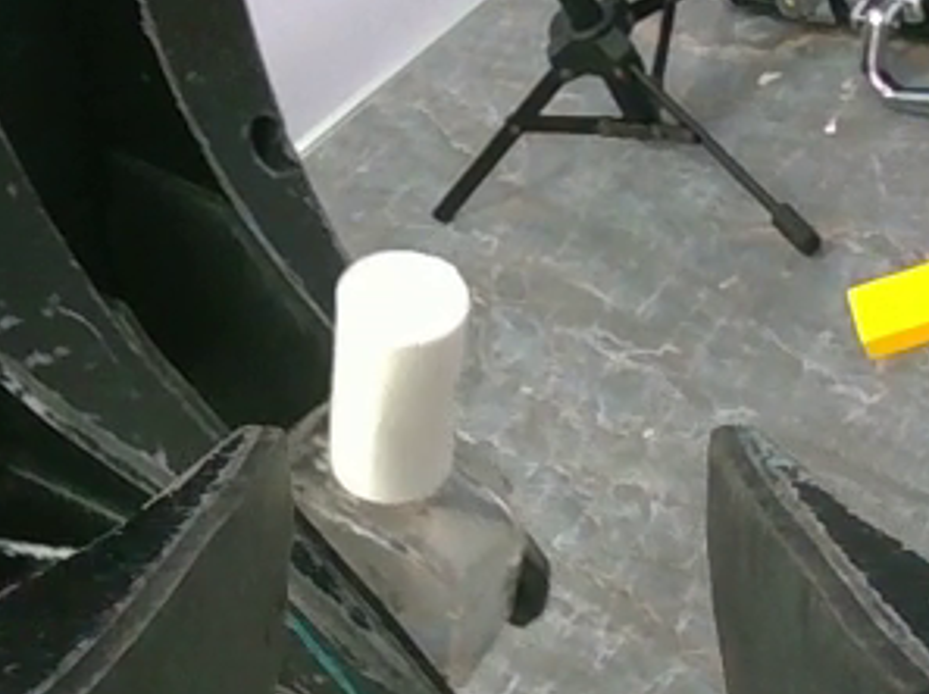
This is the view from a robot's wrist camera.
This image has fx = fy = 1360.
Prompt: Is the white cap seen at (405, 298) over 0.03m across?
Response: Nope.

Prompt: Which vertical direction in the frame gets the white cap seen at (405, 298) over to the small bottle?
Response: Down.

